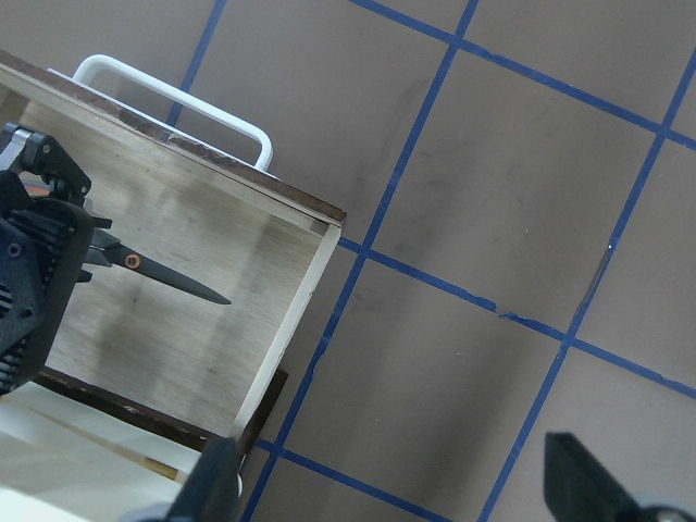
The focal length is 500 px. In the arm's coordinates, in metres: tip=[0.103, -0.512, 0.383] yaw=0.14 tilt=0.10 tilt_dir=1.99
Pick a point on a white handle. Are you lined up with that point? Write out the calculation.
White handle: pixel (95, 64)
Going straight down, the gripper lands at: (372, 314)
Offset right in the picture ≈ -0.219 m
Offset up in the picture ≈ 0.219 m
Picture right, in the arm's axes = (cos(yaw), sin(yaw)) = (cos(0.14), sin(0.14)) = (0.990, 0.140)
Picture up, in the arm's axes = (-sin(yaw), cos(yaw)) = (-0.140, 0.990)
Move = offset right × picture right + offset up × picture up = -0.219 × (0.990, 0.140) + 0.219 × (-0.140, 0.990) = (-0.247, 0.186) m
Target = tip + move = (0.103, -0.512) + (-0.247, 0.186) = (-0.144, -0.326) m
Length of the move = √((-0.247)² + 0.186²) = 0.309 m
Lined up (within 0.02 m)? 0.309 ≥ 0.02, so no
